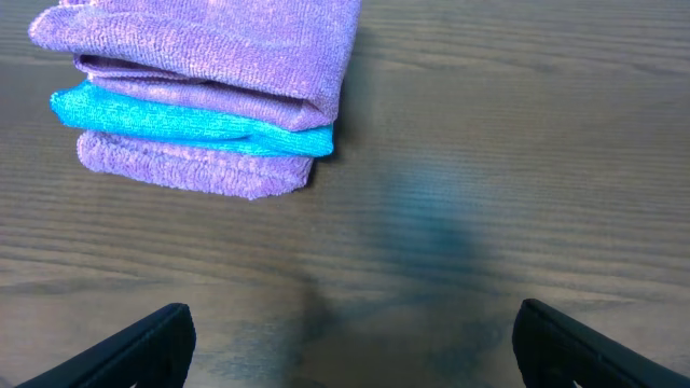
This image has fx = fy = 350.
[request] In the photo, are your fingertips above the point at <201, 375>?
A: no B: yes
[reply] B
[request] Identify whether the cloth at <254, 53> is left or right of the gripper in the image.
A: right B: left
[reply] B
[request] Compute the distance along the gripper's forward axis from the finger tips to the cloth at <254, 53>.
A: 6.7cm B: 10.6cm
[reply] B
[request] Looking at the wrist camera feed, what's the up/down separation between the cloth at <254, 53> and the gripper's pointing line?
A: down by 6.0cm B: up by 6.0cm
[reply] B
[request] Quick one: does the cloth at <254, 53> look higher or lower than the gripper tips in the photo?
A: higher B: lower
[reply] A
